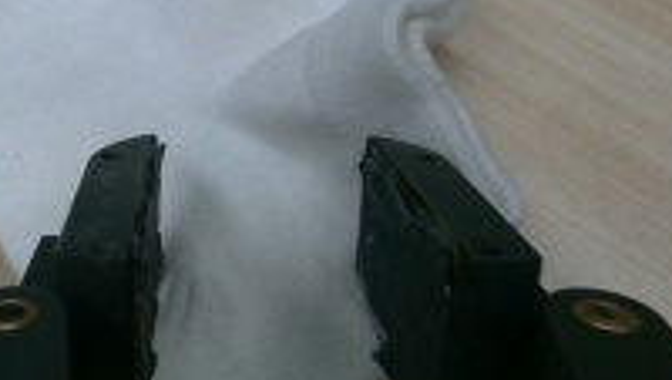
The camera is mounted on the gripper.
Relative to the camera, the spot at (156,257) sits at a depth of 3.4 inches.
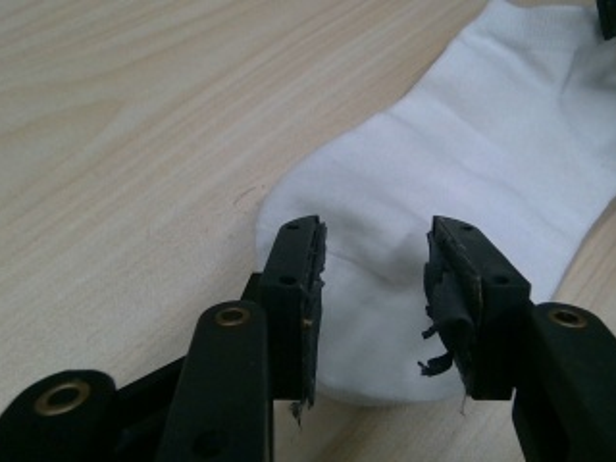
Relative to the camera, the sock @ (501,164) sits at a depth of 5.8 inches.
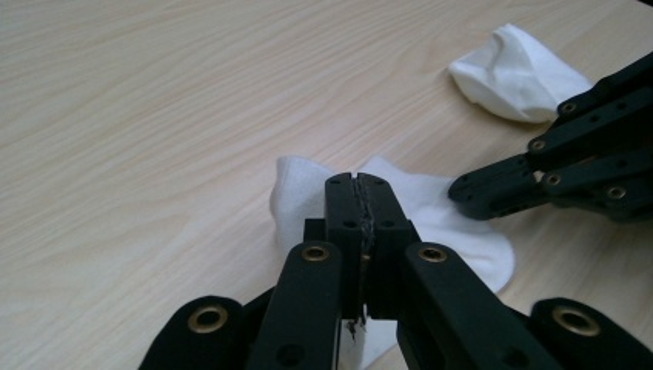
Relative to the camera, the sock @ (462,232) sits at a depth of 7.1 inches.
